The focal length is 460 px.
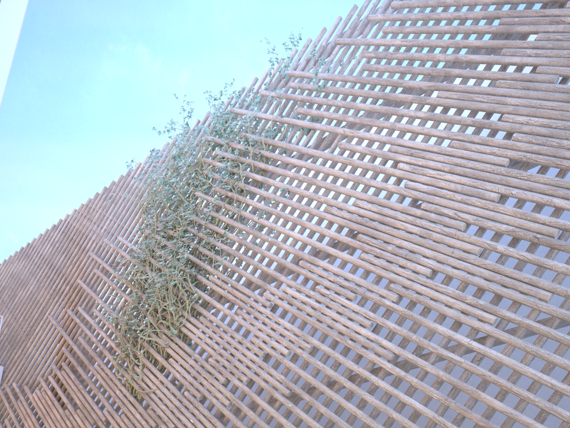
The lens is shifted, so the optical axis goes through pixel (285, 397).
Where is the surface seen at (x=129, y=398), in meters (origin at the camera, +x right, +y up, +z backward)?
(-0.97, 0.00, -2.88)

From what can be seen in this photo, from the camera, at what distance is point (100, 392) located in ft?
10.2

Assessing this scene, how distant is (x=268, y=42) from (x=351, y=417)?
271 cm

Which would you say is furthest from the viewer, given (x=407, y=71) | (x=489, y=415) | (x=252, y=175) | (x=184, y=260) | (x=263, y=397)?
(x=263, y=397)

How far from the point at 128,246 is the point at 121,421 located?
55.5 inches

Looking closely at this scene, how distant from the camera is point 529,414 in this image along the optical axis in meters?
2.70

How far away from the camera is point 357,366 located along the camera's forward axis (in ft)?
6.69

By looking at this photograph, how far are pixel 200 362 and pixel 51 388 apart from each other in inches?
65.5

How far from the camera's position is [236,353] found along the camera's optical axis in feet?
8.12

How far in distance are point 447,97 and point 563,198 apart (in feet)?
2.80

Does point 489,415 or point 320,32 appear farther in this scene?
point 320,32

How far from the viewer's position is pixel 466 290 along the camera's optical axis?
3162 millimetres

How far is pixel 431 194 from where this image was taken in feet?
6.90

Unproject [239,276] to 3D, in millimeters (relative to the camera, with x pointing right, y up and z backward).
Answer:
(-272, 731, -2743)

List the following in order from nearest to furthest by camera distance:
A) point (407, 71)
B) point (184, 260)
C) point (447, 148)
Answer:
point (447, 148)
point (407, 71)
point (184, 260)

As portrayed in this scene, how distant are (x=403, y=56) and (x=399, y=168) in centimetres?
73

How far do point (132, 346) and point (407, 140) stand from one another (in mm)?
2014

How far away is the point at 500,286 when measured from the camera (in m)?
1.79

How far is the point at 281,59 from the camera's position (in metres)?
3.16

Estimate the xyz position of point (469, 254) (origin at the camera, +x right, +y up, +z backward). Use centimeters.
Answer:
(77, 59, -190)

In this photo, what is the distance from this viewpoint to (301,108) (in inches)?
109

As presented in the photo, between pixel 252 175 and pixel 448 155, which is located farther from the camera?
pixel 252 175
